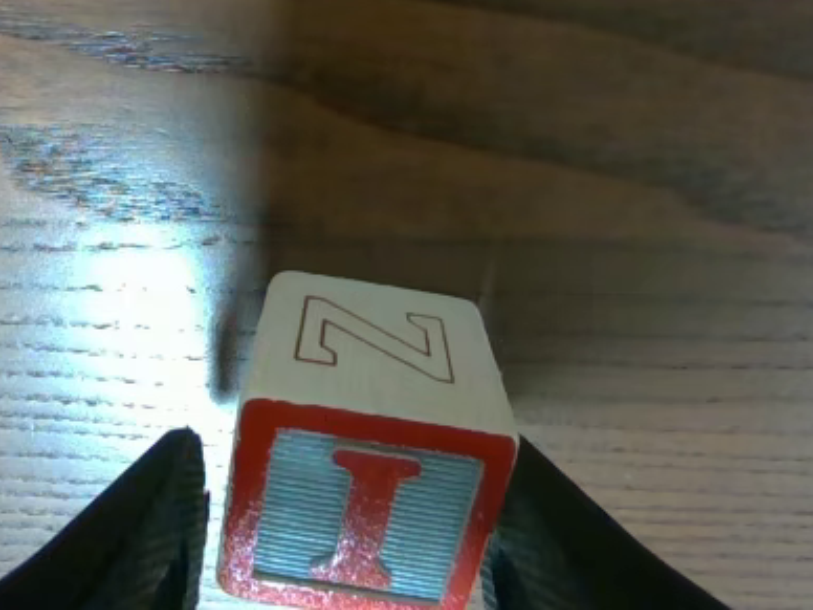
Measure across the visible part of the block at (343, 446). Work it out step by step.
Real size ≈ 3.0 cm
Edges: (237, 430), (509, 471)
Size in pixels = √((509 − 237)² + (471 − 430)²) = 275 px
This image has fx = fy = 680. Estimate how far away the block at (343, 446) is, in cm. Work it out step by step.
Depth = focal length × real size / size in pixels = 680 × 3.0 / 275 = 7.4 cm
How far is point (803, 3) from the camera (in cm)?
8.2
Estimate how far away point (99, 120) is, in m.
0.09
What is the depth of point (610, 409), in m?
0.10
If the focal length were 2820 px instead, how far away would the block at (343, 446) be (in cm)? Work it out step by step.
Depth = focal length × real size / size in pixels = 2820 × 3.0 / 275 = 30.8 cm
